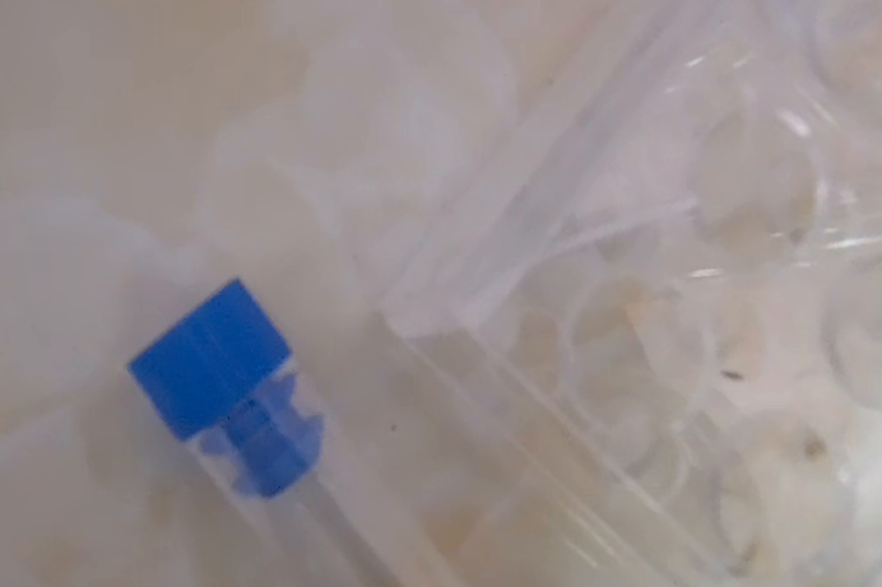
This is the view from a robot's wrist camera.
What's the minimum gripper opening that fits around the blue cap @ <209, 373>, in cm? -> roughly 1.4 cm
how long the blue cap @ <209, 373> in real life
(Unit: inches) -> 0.9 in.
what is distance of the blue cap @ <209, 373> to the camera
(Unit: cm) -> 9.2 cm, roughly.
